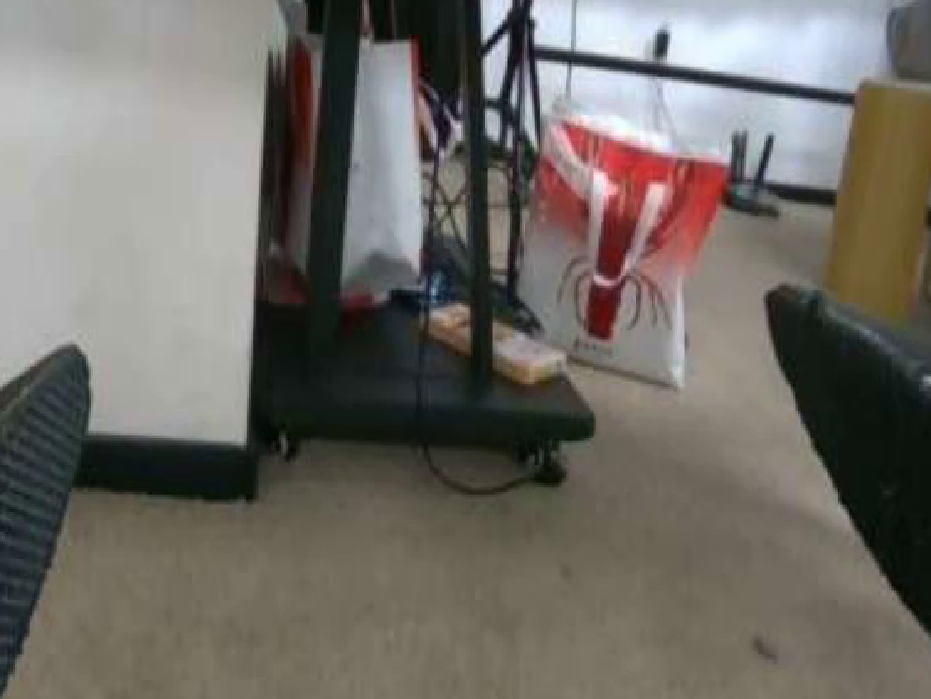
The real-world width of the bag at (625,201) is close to 0.9 feet.
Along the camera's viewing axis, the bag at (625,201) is 4.3 feet out.
